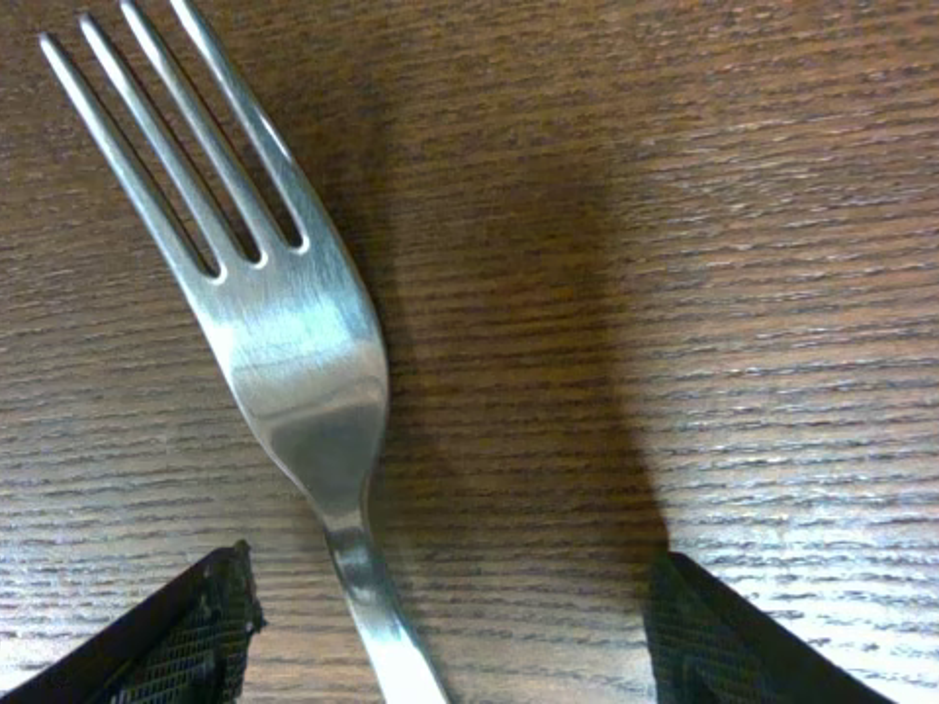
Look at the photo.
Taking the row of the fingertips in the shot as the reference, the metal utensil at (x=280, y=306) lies above it.
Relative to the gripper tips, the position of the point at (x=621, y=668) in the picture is lower.
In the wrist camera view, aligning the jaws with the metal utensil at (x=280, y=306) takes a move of 2 cm to the left and 4 cm up.
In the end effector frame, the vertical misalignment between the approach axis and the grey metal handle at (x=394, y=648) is 2 cm down.
